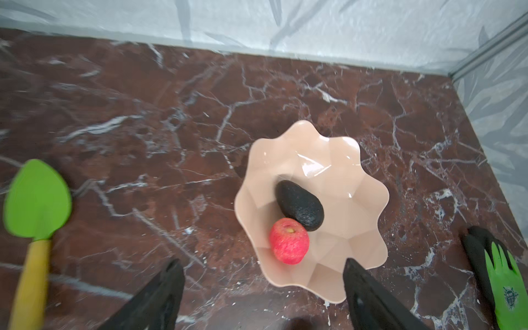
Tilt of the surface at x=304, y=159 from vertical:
59 degrees
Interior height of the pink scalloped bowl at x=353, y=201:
5.9 cm
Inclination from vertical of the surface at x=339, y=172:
51 degrees
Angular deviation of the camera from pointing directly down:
22 degrees
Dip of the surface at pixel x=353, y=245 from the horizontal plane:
48 degrees
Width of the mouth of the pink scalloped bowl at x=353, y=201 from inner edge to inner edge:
23.5 cm
